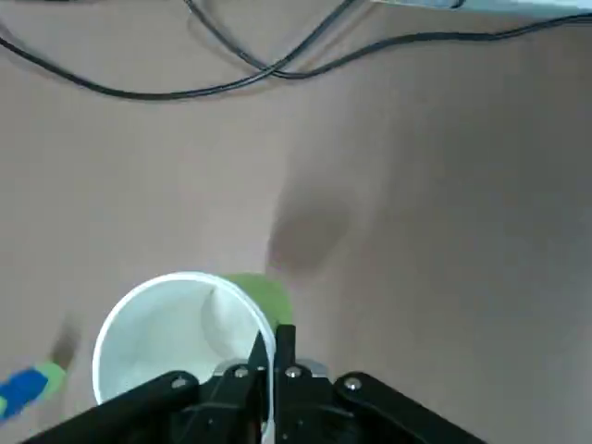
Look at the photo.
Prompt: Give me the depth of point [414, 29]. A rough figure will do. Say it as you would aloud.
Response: Twenty-eight centimetres.

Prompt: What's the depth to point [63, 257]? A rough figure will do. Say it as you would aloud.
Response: Thirty-two centimetres.

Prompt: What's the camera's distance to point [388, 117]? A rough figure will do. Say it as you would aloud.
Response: Twenty-nine centimetres.

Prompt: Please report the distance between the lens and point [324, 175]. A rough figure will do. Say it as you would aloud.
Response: Twenty-nine centimetres.

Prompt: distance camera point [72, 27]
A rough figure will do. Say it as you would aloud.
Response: Thirty-two centimetres.

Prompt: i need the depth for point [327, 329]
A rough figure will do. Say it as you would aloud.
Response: Twenty-nine centimetres.

